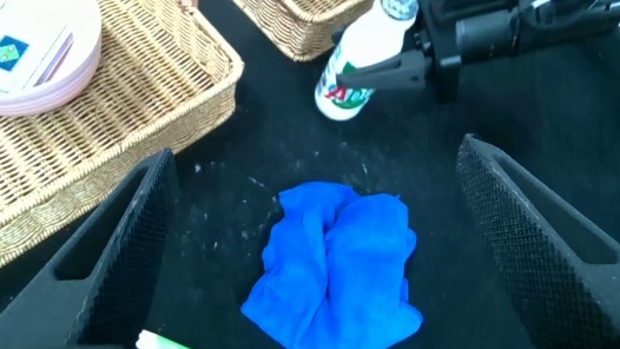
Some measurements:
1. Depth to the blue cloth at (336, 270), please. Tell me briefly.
Approximately 31.7 cm.
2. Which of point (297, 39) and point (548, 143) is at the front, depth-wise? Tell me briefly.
Point (297, 39) is closer.
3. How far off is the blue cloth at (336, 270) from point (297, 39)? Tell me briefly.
About 26.1 cm.
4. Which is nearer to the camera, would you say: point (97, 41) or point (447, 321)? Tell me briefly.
Pretty sure it's point (97, 41).
